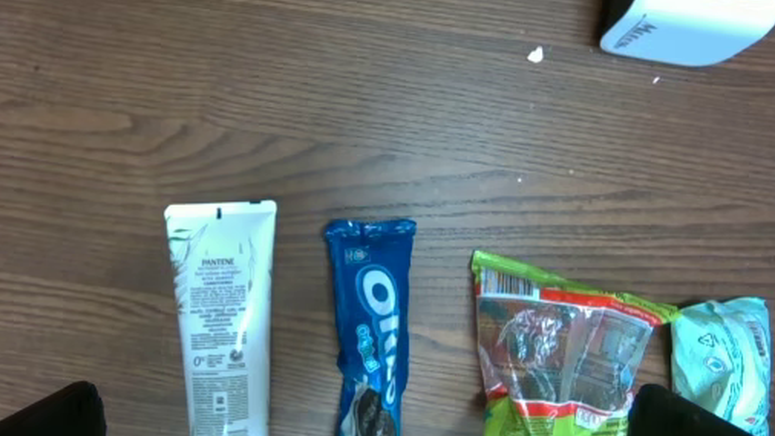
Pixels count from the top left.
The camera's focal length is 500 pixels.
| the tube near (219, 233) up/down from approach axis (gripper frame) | Down 7.5 cm. |
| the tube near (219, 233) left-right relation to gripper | Left. |
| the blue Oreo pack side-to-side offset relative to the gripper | Right 0.7 cm. |
